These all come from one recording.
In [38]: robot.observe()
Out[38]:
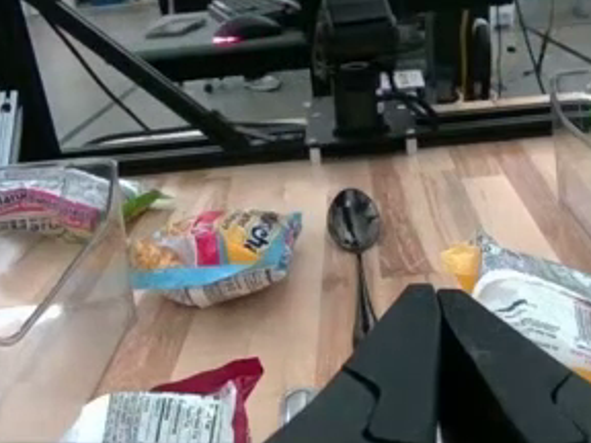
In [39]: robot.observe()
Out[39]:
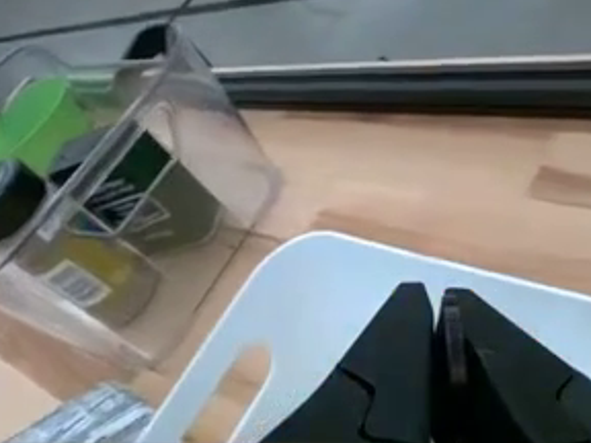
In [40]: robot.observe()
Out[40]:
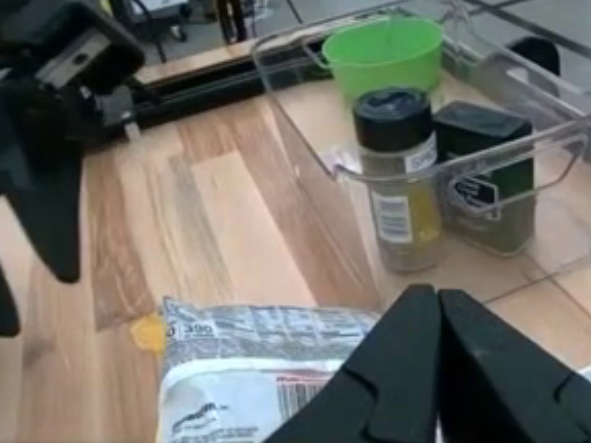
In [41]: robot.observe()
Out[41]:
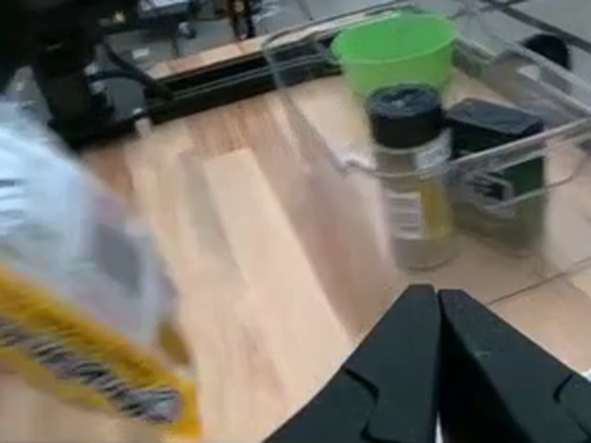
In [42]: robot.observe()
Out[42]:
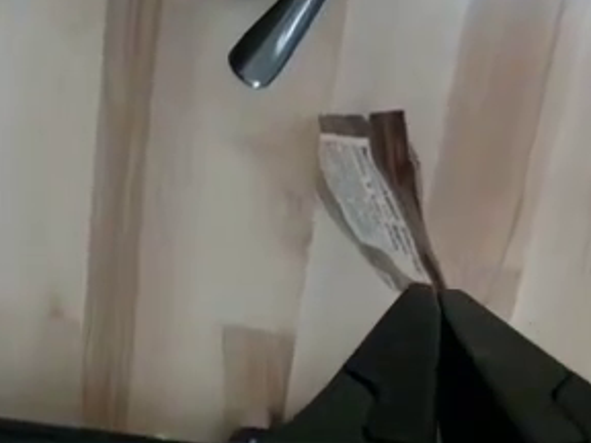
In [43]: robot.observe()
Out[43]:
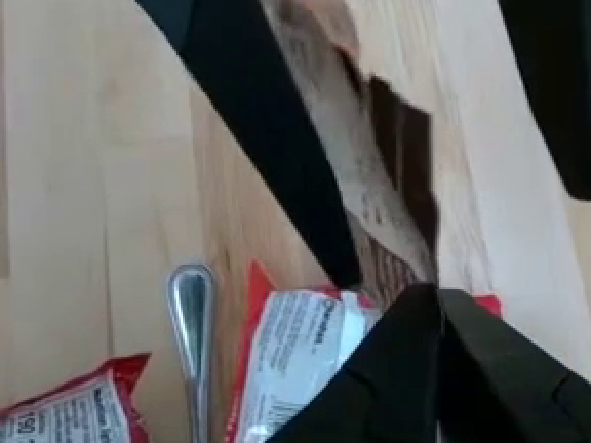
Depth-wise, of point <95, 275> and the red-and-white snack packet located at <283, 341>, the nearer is the red-and-white snack packet located at <283, 341>.
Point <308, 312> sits 28.3 cm from the camera.
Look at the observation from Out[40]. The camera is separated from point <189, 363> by 28.4 cm.
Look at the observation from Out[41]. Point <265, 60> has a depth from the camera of 73.5 cm.
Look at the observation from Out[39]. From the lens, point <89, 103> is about 61.5 cm away.
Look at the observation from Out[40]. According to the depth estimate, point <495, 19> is 322.0 cm from the camera.
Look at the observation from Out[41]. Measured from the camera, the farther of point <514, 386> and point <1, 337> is point <1, 337>.
